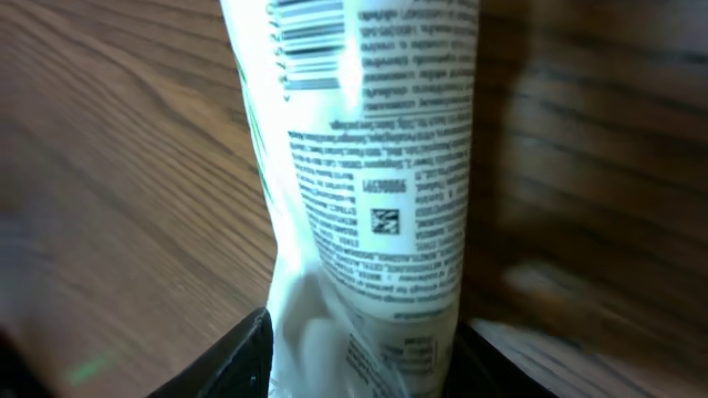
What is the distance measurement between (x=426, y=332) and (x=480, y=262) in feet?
0.10

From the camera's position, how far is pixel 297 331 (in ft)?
0.31

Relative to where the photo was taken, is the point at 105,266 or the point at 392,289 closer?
the point at 392,289

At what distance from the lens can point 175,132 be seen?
14.4 cm

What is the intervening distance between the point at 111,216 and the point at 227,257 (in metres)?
0.09

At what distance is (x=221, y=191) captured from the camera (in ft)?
0.46

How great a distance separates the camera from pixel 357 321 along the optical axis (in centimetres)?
7.9

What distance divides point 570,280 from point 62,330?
1.169 ft

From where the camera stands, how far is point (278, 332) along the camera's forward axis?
3.84 inches

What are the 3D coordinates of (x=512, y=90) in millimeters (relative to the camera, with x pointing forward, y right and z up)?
(81, 37, 24)

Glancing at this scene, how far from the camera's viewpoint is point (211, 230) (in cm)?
15.0

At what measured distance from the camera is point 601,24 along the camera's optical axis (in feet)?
0.23

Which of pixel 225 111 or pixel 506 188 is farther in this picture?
pixel 225 111

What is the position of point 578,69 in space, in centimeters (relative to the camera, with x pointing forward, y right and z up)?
(7.4, 4.7, 2.7)

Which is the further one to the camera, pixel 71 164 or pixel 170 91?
pixel 71 164

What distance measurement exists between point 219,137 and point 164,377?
168 millimetres

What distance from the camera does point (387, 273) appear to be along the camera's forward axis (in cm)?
7.1
